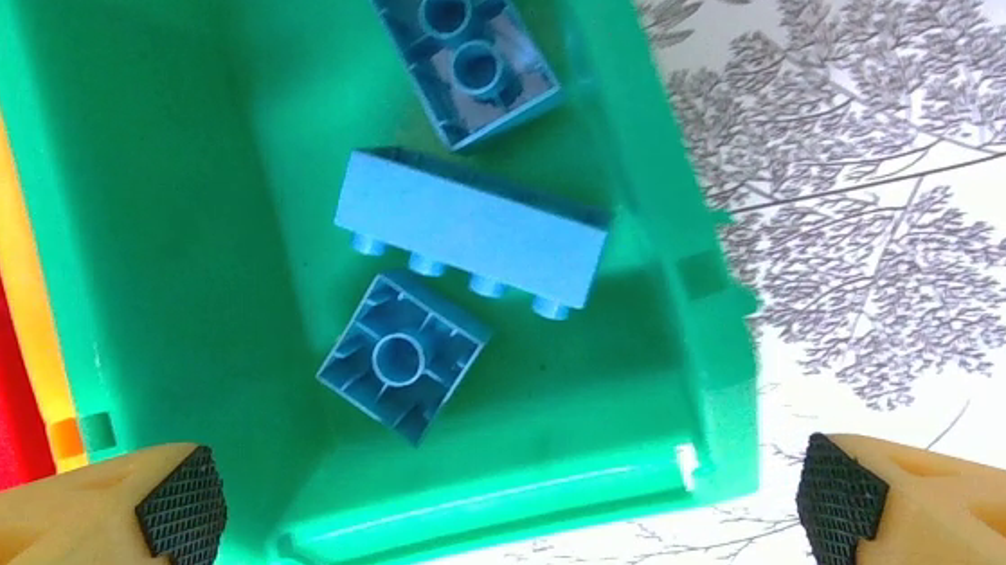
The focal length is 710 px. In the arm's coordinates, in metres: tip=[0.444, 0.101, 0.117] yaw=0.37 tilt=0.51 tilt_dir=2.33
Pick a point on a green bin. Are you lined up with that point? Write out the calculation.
Green bin: at (139, 134)
Going straight down, the gripper lands at: (583, 347)
Offset right in the image ≈ -0.091 m
Offset up in the image ≈ 0.055 m
Image right, in the arm's axes = (cos(yaw), sin(yaw)) = (cos(0.37), sin(0.37)) = (0.932, 0.362)
Image up, in the arm's axes = (-sin(yaw), cos(yaw)) = (-0.362, 0.932)
Move = offset right × image right + offset up × image up = -0.091 × (0.932, 0.362) + 0.055 × (-0.362, 0.932) = (-0.105, 0.018) m
New position = tip + move = (0.444, 0.101) + (-0.105, 0.018) = (0.339, 0.119) m
Length of the move = √((-0.105)² + 0.018²) = 0.107 m
Lined up (within 0.02 m)? 0.107 ≥ 0.02, so no
